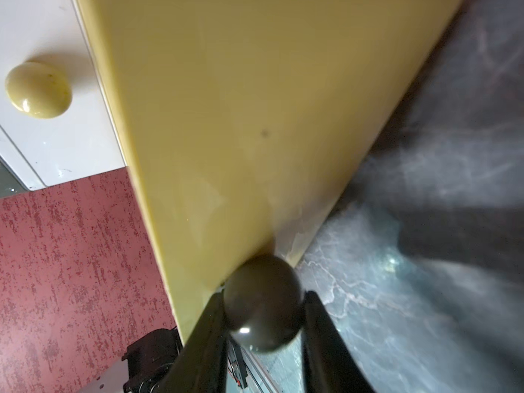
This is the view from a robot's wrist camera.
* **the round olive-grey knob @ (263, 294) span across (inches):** 1.0
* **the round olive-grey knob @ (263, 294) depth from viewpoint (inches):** 3.1
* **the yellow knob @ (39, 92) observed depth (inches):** 5.1
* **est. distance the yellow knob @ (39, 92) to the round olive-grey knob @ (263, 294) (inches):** 5.8
